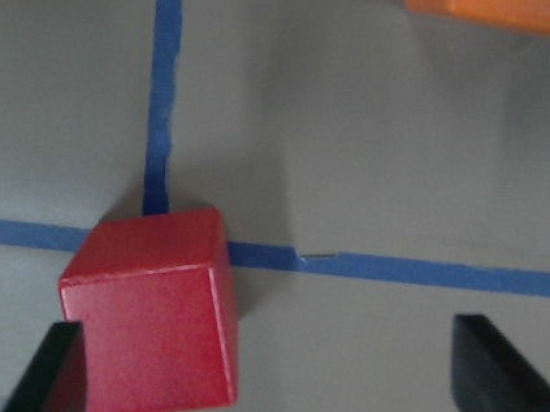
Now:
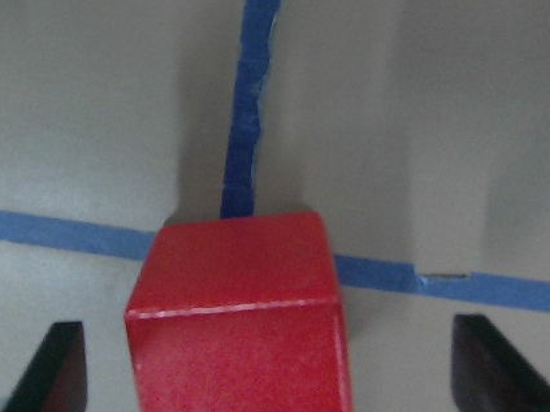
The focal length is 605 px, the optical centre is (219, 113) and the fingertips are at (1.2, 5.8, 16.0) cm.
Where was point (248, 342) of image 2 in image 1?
[149, 300]
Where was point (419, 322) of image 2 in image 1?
[301, 295]
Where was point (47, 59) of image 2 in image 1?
[3, 95]
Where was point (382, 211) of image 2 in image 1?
[267, 206]
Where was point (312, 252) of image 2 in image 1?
[203, 232]
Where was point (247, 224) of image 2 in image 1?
[163, 218]
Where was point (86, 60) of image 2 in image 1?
[33, 95]
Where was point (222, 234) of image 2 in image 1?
[142, 226]
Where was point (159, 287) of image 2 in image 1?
[85, 263]
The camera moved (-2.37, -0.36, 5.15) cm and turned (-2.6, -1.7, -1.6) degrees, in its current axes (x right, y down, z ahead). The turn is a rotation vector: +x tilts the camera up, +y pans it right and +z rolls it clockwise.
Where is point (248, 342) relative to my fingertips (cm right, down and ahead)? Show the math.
In image 1: (149, 300)
Lens distortion: small
Corrected for the turn = (149, 300) rotated by (2.6, 1.7, 1.6) degrees = (163, 268)
Shift in x = 163 − 248 = -85 px
Pixels from centre = 163 − 219 = -56 px
Depth = (focal length × move right − pixels from centre × move ahead) / shift = (605 × (-2.37) − (-56) × 5.15) / (-85) = (-1433.85 − (-288.4)) / (-85) = -1145.45 / (-85) = 13.5 cm
Right of the camera = (x − centre x) × depth / focal length = (248 − 219) × 13.5 / 605 = 0.6 cm
Down from the camera = (y − centre y) × depth / focal length = (342 − 113) × 13.5 / 605 = 5.1 cm
From the fingertips = (right, down, depth) − fingertips = (0.6, 5.1, 13.5) − (1.2, 5.8, 16.0) = (-0.6, -0.7, -2.5) cm
Between the fingers? maybe
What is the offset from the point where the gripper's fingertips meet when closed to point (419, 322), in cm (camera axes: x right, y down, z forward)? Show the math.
In image 1: (301, 295)
Lens distortion: small
Corrected for the turn = (301, 295) rotated by (2.6, 1.7, 1.6) degrees = (314, 269)
Shift in x = 314 − 419 = -105 px
Pixels from centre = 314 − 219 = 95 px
Depth = (focal length × move right − pixels from centre × move ahead) / shift = (605 × (-2.37) − 95 × 5.15) / (-105) = (-1433.85 − 489.25) / (-105) = -1923.1 / (-105) = 18.3 cm
Right of the camera = (x − centre x) × depth / focal length = (419 − 219) × 18.3 / 605 = 6.0 cm
Down from the camera = (y − centre y) × depth / focal length = (322 − 113) × 18.3 / 605 = 6.3 cm
From the fingertips = (right, down, depth) − fingertips = (6.0, 6.3, 18.3) − (1.2, 5.8, 16.0) = (4.8, 0.5, 2.3) cm
Between the fingers? no
